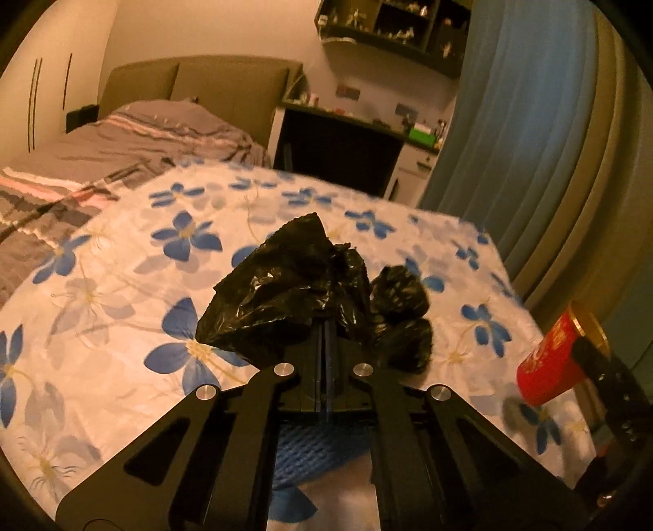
Which lies at the greater depth: the crumpled black bag at column 282, row 294 or the surface at column 414, row 367?
Answer:
surface at column 414, row 367
distance camera the flowered cloth at column 123, row 311
In metres, please.
Answer:
0.17
What's the difference between how far the surface at column 285, row 135 is and how far the surface at column 492, row 372 is from the camera in metres?
Answer:
1.09
What's nearer the camera in this picture, the surface at column 470, row 391 or the surface at column 187, row 203?
Answer:
surface at column 470, row 391
